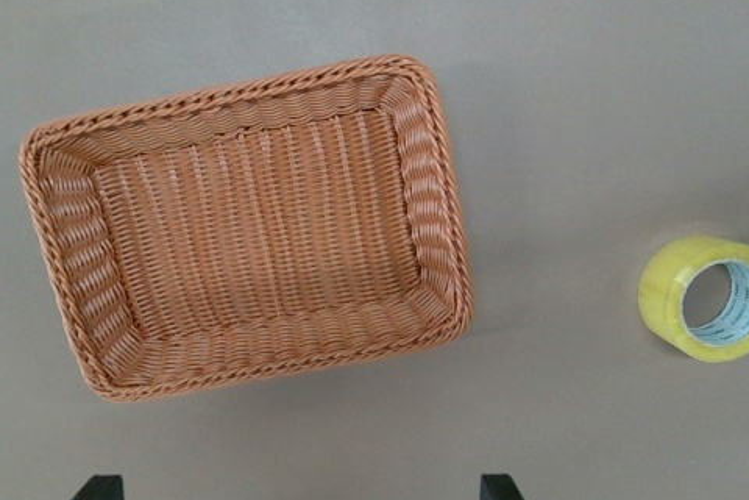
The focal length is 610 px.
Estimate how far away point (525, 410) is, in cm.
59.0
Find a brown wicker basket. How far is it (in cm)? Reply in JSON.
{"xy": [255, 228], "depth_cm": 54.9}
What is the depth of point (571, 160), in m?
0.546
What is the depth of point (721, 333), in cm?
56.0
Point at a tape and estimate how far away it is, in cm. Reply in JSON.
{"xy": [748, 319], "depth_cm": 54.9}
